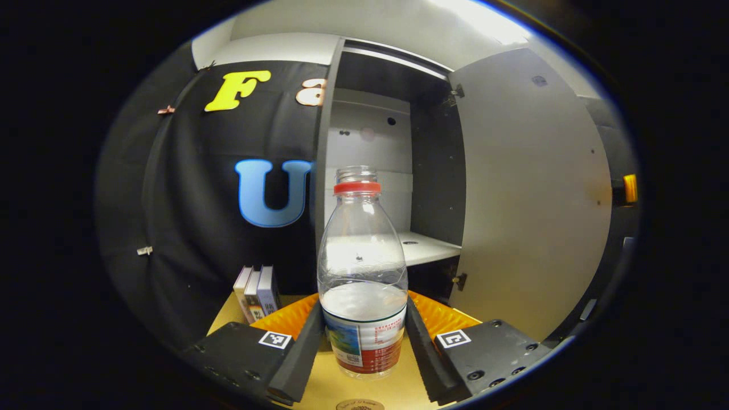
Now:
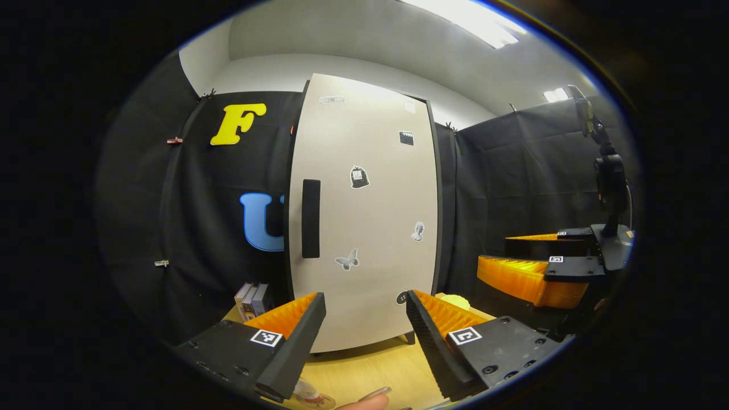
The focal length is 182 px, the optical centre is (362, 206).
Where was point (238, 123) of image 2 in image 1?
[239, 89]
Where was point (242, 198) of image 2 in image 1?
[238, 166]
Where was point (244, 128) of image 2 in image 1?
[244, 94]
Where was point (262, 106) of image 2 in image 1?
[266, 72]
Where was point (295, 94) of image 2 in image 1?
[301, 63]
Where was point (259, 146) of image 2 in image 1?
[260, 111]
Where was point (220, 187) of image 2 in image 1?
[212, 154]
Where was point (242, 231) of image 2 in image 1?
[238, 205]
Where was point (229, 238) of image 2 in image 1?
[222, 214]
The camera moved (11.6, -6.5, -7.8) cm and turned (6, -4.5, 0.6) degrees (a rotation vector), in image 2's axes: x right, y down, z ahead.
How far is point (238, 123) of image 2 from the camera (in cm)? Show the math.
Match in image 1: (239, 89)
Lens distortion: too large to triangulate
Depth ≈ 73.1 cm
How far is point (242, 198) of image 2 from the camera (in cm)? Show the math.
Match in image 1: (238, 166)
Lens distortion: too large to triangulate
Depth ≈ 72.4 cm
